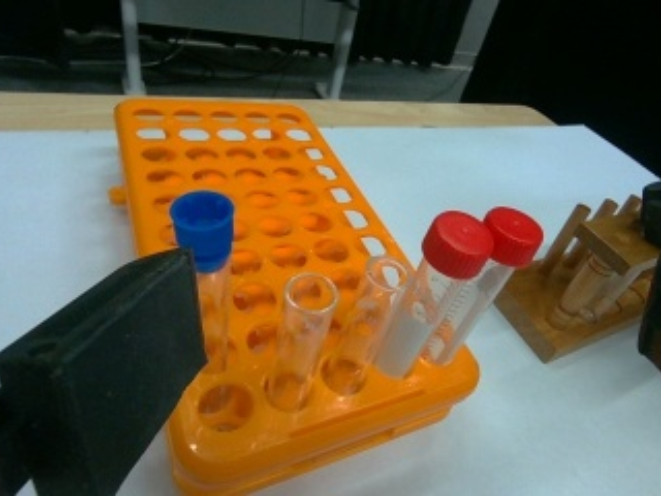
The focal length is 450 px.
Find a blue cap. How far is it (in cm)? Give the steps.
Location: (203, 209)
Edge pixels: (201, 191), (201, 271)
Apparent size = 271 - 191 = 80 px
Real size ≈ 2.2 cm
Depth = focal length × real size / apparent size = 450 × 2.2 / 80 = 12.4 cm
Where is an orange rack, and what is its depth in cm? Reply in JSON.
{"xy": [240, 149], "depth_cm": 27.5}
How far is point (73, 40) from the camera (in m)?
1.733
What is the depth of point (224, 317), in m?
0.152
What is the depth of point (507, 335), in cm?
28.4
